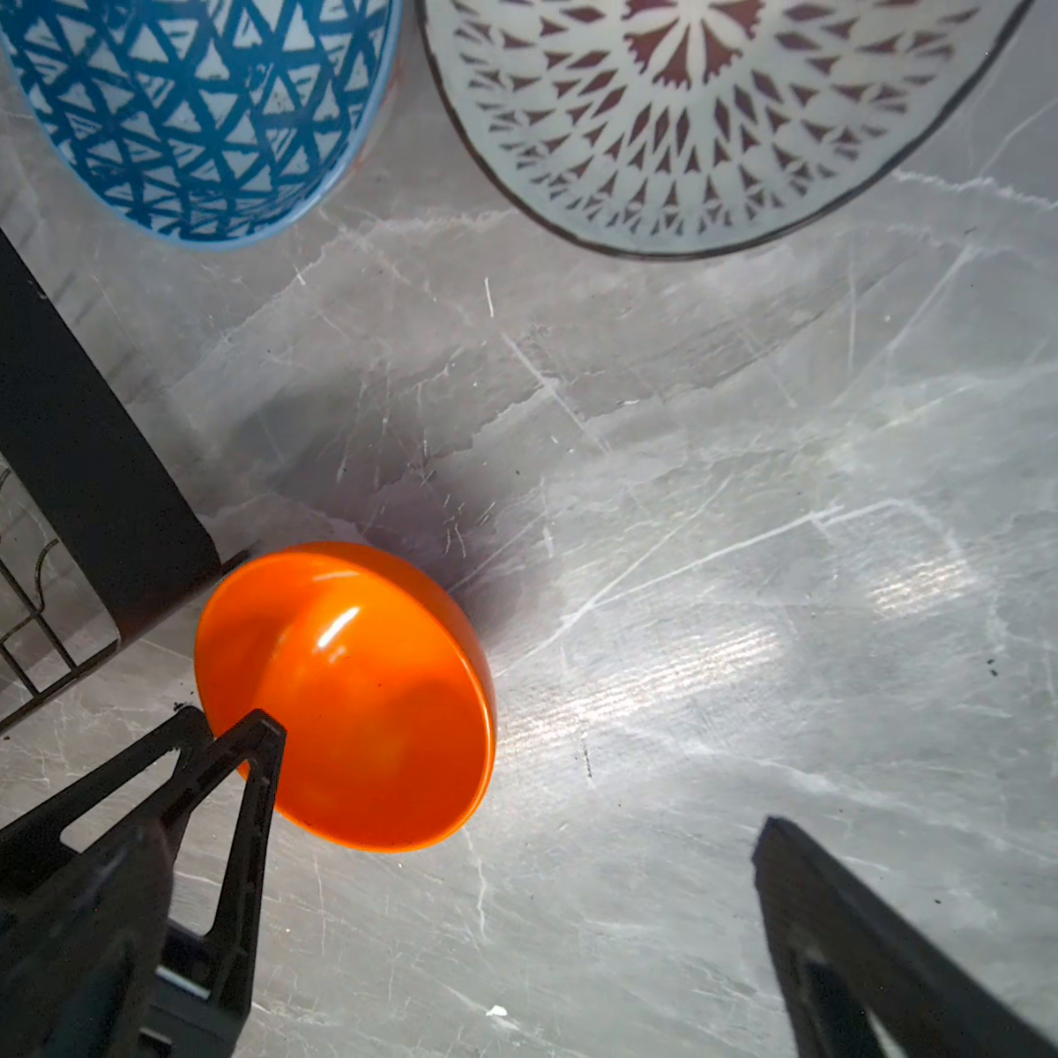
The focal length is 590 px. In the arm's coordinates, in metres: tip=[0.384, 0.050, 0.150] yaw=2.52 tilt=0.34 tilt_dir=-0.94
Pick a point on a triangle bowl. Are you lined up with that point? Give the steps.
Triangle bowl: at (204, 110)
Going straight down, the gripper lands at: (575, 525)
Error right in the image ≈ -0.123 m
Error up in the image ≈ 0.126 m
Image right, in the arm's axes = (cos(yaw), sin(yaw)) = (cos(2.52), sin(2.52)) = (-0.813, 0.582)
Image up, in the arm's axes = (-sin(yaw), cos(yaw)) = (-0.582, -0.813)
Move = error right * image right + error up * image up = -0.123 * (-0.813, 0.582) + 0.126 * (-0.582, -0.813) = (0.027, -0.174) m
New position = tip + move = (0.384, 0.050) + (0.027, -0.174) = (0.411, -0.124) m
Length of the move = sqrt(0.027^2 + (-0.174)^2) = 0.176 m
Lined up (within 0.02 m)? 0.176 >= 0.02, so no
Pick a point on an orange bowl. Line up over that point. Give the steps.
Orange bowl: at (366, 695)
Going straight down, the gripper lands at: (575, 525)
Error right in the image ≈ -0.077 m
Error up in the image ≈ -0.069 m
Image right, in the arm's axes = (cos(yaw), sin(yaw)) = (cos(2.52), sin(2.52)) = (-0.813, 0.582)
Image up, in the arm's axes = (-sin(yaw), cos(yaw)) = (-0.582, -0.813)
Move = error right * image right + error up * image up = -0.077 * (-0.813, 0.582) + (-0.069) * (-0.582, -0.813) = (0.103, 0.011) m
New position = tip + move = (0.384, 0.050) + (0.103, 0.011) = (0.487, 0.061) m
Length of the move = sqrt(0.103^2 + 0.011^2) = 0.104 m
Lined up already (within 0.02 m)? 0.104 >= 0.02, so no
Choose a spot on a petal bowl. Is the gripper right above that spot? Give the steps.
Petal bowl: at (718, 110)
Going straight down, the gripper lands at: (575, 525)
Error right in the image ≈ 0.031 m
Error up in the image ≈ 0.117 m
Image right, in the arm's axes = (cos(yaw), sin(yaw)) = (cos(2.52), sin(2.52)) = (-0.813, 0.582)
Image up, in the arm's axes = (-sin(yaw), cos(yaw)) = (-0.582, -0.813)
Move = error right * image right + error up * image up = 0.031 * (-0.813, 0.582) + 0.117 * (-0.582, -0.813) = (-0.093, -0.077) m
New position = tip + move = (0.384, 0.050) + (-0.093, -0.077) = (0.291, -0.027) m
Length of the move = sqrt((-0.093)^2 + (-0.077)^2) = 0.121 m
Lined up (within 0.02 m)? 0.121 >= 0.02, so no
